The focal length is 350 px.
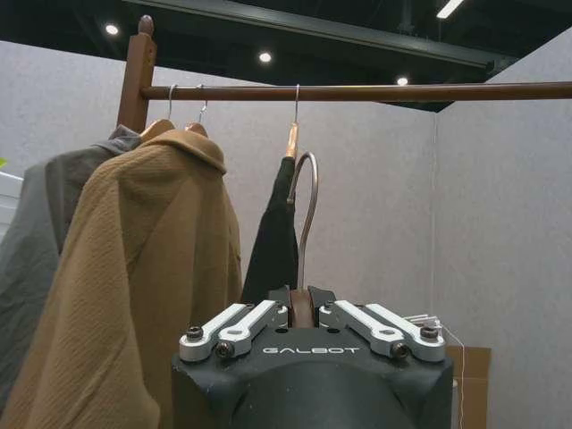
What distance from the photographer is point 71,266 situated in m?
0.341

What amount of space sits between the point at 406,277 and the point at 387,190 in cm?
56.3

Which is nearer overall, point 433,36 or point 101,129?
point 101,129

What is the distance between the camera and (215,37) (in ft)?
15.678

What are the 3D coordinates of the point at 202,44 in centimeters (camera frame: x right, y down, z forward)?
(-124.0, -267.5, 539.7)

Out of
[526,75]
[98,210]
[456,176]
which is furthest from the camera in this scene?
[456,176]

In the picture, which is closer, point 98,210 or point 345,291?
point 98,210

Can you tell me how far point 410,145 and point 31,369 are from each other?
2.339 metres

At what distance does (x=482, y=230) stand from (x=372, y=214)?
0.660 m

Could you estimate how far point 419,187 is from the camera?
2.281m

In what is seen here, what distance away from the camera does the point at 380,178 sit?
225.5 centimetres

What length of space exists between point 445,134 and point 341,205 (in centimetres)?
79.5

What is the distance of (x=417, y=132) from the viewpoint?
232.2 cm

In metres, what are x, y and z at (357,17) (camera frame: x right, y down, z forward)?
(0.917, -2.462, 4.295)

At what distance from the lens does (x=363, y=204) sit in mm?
2228

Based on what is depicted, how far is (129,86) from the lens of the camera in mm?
622

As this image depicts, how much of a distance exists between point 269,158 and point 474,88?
1701mm

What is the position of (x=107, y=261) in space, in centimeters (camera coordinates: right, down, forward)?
(-17.2, 4.4, 34.4)

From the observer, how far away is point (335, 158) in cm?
222.9

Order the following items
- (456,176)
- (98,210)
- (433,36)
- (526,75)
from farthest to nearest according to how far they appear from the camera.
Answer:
1. (433,36)
2. (456,176)
3. (526,75)
4. (98,210)

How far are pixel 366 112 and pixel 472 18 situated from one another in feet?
7.920

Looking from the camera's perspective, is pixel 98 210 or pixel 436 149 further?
pixel 436 149

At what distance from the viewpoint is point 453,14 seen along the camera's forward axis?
3721 millimetres
